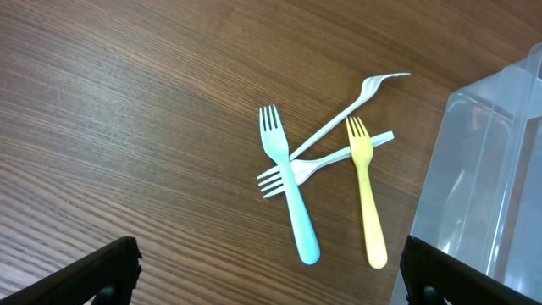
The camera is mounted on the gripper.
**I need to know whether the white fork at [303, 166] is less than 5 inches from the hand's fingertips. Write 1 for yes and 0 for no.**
0

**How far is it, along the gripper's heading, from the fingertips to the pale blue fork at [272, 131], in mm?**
182 millimetres

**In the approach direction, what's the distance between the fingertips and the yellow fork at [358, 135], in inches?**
7.9 inches

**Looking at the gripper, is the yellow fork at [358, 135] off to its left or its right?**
right

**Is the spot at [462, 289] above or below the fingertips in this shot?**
below

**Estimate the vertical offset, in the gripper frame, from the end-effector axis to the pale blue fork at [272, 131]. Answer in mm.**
down 28 millimetres

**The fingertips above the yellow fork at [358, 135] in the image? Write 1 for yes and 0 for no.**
0

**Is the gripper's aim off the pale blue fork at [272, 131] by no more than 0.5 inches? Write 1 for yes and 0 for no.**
0

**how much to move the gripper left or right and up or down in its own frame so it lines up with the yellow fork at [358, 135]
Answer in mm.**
right 93 millimetres, down 40 millimetres

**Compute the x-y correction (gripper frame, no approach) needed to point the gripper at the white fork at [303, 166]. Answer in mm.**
right 32 millimetres, down 60 millimetres

